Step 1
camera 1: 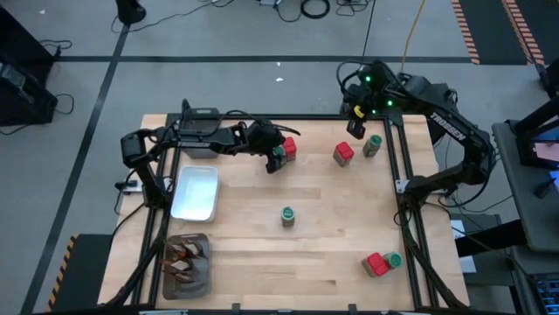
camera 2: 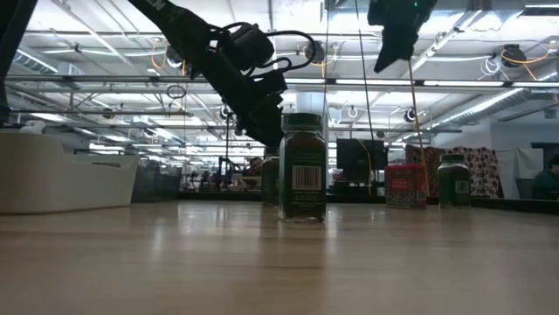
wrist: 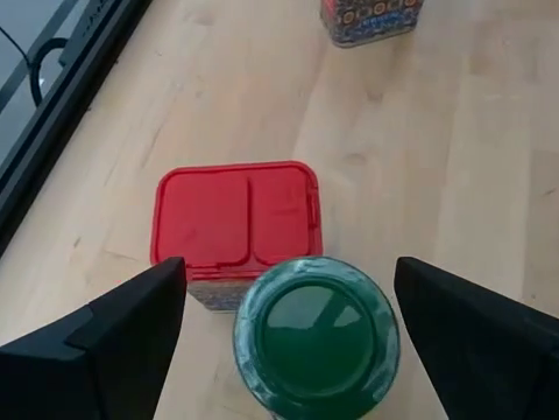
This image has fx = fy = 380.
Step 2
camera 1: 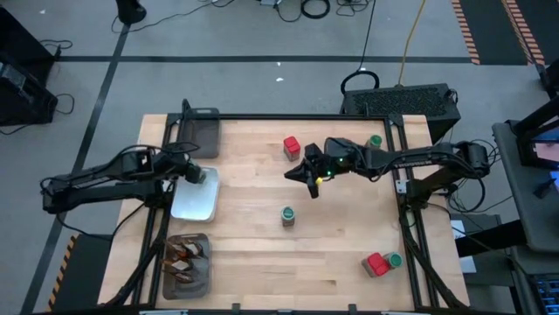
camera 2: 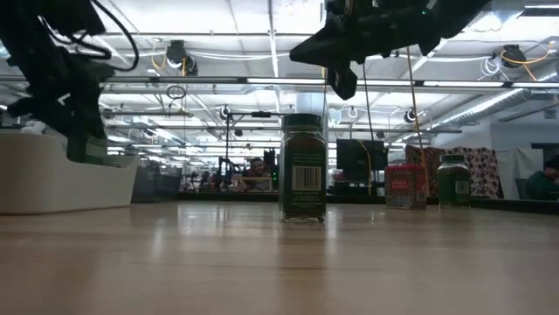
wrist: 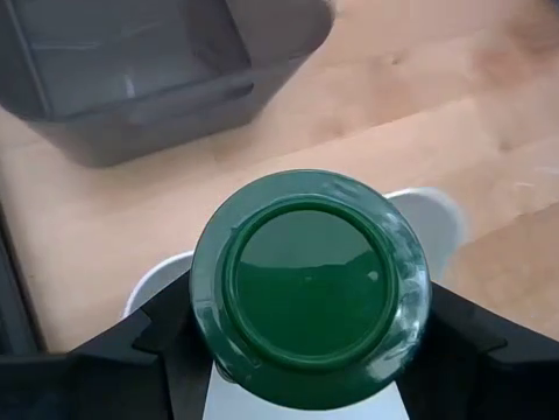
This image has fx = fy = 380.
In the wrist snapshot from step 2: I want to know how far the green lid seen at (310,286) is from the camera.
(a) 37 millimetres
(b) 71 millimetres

b

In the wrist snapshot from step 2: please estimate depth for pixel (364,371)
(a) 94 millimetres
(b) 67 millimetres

b

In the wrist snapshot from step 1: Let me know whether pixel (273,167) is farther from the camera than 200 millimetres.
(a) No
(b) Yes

a

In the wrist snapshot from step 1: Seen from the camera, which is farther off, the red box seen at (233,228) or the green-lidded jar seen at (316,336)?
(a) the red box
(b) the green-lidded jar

a

